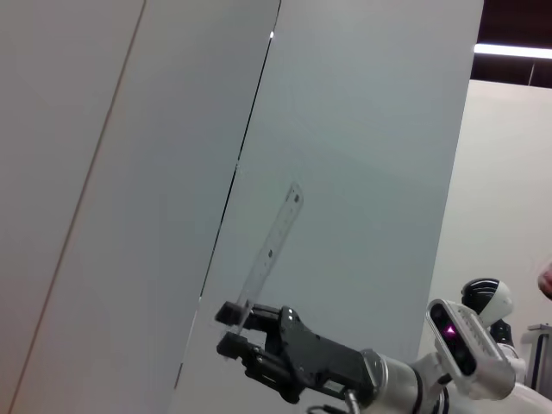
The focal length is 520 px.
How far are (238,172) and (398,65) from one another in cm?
37.6

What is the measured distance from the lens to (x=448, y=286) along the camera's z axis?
2.776 meters

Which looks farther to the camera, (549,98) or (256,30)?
(549,98)

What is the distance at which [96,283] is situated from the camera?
0.623 meters

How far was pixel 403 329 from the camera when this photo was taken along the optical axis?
0.934 metres

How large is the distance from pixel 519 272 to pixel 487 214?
34.2 centimetres

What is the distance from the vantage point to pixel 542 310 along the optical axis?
103.93 inches

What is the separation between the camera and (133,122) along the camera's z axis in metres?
0.629

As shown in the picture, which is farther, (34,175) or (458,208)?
(458,208)

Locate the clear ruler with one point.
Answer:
(272, 251)

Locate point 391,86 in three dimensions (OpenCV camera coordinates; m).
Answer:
(0.233, -0.237, 1.018)

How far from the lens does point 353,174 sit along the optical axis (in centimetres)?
98.4

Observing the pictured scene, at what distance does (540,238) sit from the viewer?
2.768 metres

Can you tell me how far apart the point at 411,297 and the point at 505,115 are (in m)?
2.467

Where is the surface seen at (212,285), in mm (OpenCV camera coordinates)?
(-104, 136, 944)

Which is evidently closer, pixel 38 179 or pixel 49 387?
pixel 38 179

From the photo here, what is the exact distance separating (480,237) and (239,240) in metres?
2.211

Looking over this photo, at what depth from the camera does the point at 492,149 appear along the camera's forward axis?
2.985 meters
